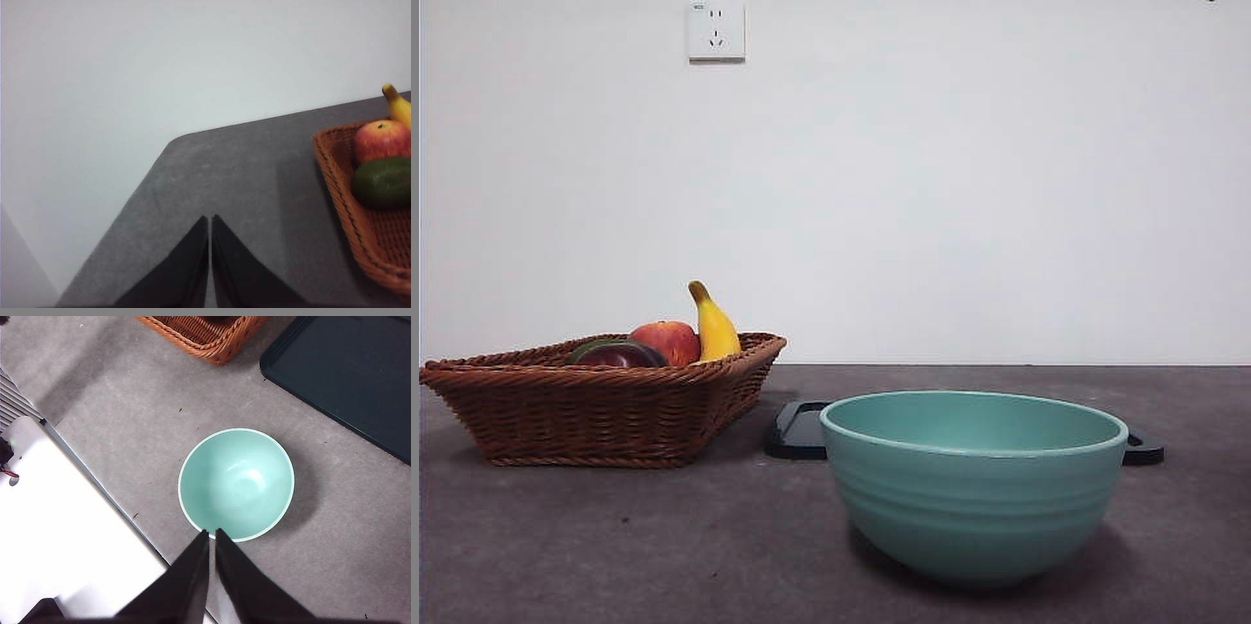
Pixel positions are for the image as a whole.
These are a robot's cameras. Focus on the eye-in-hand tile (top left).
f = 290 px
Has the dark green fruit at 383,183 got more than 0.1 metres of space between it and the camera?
yes

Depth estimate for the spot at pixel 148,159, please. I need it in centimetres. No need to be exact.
approximately 83 centimetres

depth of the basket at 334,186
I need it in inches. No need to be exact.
approximately 12 inches

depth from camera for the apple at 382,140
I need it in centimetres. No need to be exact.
approximately 35 centimetres

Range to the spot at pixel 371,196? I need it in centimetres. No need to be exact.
approximately 32 centimetres

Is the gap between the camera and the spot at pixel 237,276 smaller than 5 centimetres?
no

